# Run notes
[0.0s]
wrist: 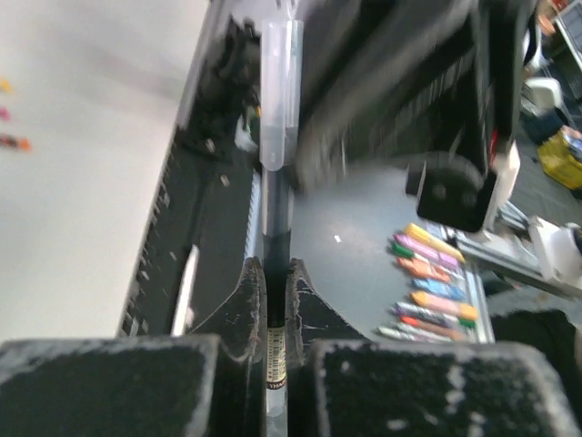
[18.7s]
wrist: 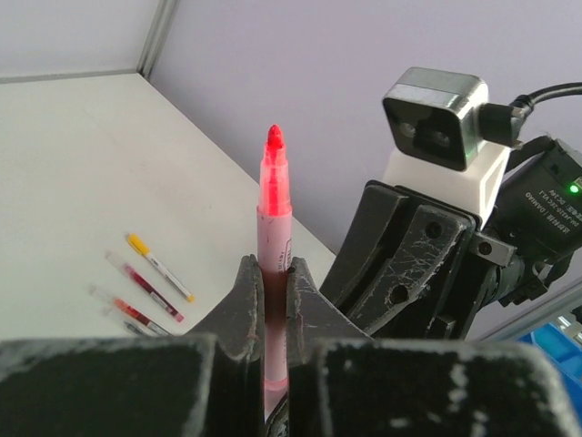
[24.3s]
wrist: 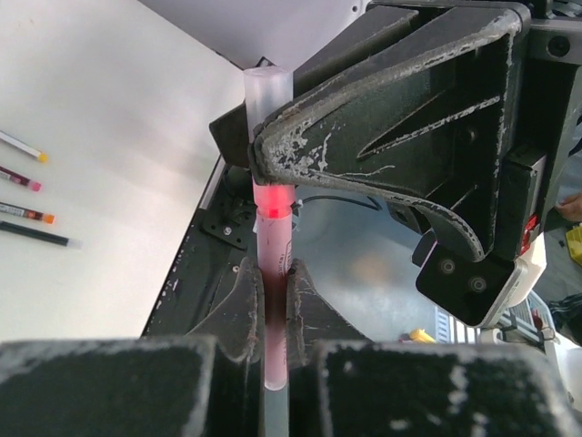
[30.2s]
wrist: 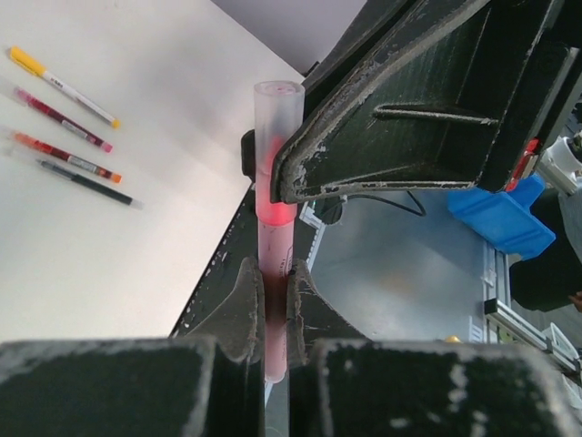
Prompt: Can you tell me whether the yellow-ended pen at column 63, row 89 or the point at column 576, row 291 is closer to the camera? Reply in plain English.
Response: The yellow-ended pen at column 63, row 89 sits closer.

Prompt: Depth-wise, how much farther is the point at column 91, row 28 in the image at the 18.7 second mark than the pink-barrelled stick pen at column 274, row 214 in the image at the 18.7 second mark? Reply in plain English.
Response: Looks like 67.1 cm.

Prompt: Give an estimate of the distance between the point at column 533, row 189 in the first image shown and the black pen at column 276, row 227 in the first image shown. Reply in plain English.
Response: Around 341.9 cm, point to point.

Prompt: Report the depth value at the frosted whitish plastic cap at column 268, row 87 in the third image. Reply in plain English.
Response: About 9.9 cm.

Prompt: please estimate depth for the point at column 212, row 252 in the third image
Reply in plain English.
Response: It's roughly 51.6 cm from the lens.

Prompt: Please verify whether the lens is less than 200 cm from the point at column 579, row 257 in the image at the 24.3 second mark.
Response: No

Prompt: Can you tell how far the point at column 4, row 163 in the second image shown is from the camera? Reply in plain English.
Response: Roughly 57.1 cm.

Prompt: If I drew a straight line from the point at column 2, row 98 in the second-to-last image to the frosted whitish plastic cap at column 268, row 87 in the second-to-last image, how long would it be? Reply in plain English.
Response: I get 50.0 cm.

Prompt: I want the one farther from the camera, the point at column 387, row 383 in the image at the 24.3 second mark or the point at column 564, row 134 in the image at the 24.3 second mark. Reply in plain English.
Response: The point at column 564, row 134 in the image at the 24.3 second mark is further away.

